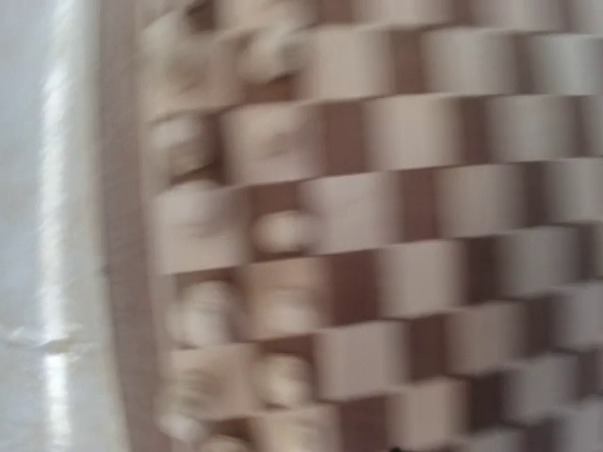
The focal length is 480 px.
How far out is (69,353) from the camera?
19.6cm

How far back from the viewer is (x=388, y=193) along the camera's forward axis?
18.8 centimetres

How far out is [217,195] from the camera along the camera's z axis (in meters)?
0.179

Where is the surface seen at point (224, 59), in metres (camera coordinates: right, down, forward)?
(-0.028, -0.064, 0.178)

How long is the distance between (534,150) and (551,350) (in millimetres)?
91

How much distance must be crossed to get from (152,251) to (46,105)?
0.276 feet

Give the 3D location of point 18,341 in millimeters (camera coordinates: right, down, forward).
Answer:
(-124, 51, 193)

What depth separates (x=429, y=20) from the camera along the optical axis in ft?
0.614

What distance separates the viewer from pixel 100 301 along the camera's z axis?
0.198 meters

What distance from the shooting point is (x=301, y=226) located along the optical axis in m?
0.184

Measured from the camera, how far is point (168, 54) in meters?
0.175

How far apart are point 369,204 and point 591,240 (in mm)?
111

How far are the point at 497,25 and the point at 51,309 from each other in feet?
0.759

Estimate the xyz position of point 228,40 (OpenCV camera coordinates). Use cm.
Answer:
(-2.6, -7.2, 17.7)

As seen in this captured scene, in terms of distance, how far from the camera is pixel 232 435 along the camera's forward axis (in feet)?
0.599

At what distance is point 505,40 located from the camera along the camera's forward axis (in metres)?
0.193

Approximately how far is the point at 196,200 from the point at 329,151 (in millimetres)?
54

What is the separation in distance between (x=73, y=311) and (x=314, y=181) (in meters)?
0.118
